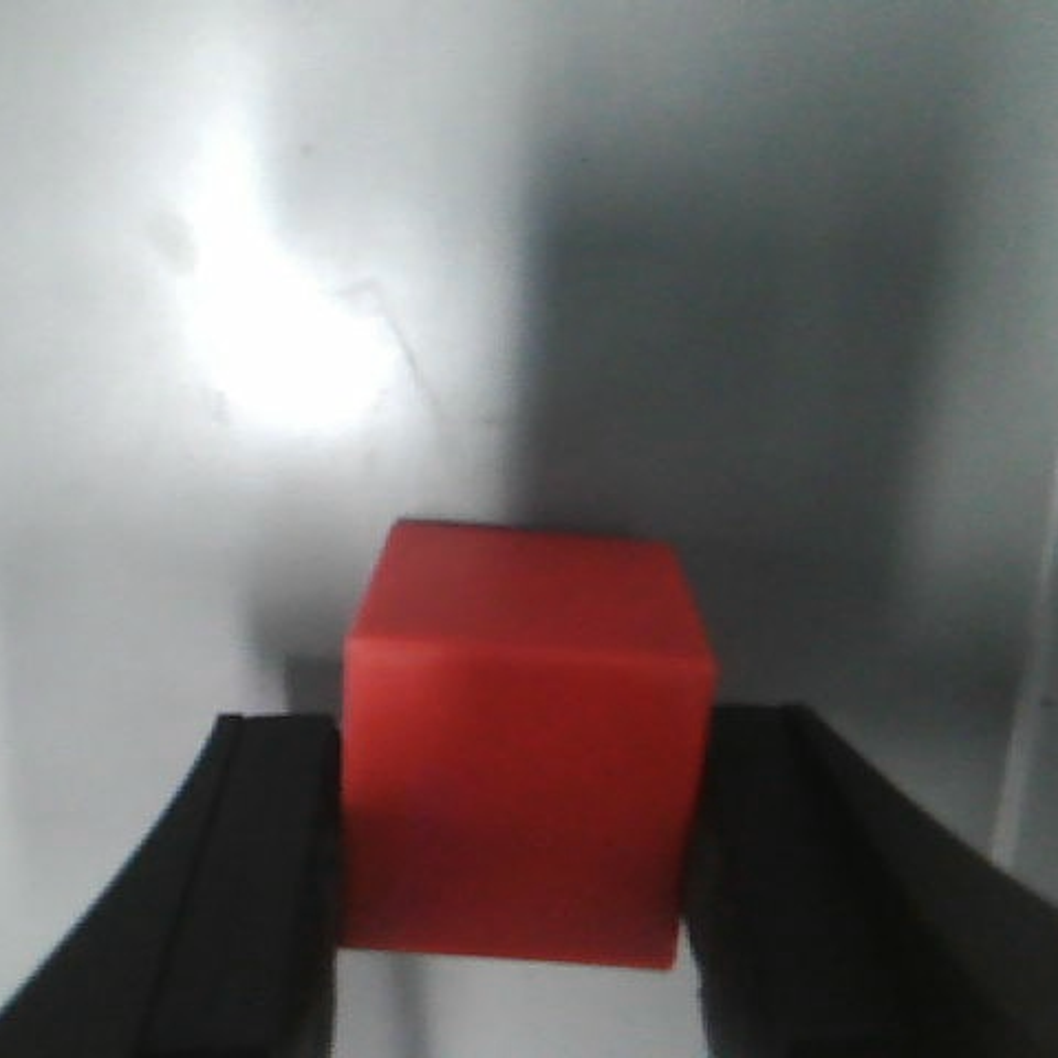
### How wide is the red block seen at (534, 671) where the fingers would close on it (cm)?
I'd say 3.3 cm.

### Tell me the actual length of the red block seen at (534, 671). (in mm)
close to 47 mm

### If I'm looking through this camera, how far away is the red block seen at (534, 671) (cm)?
Somewhere near 9.9 cm.

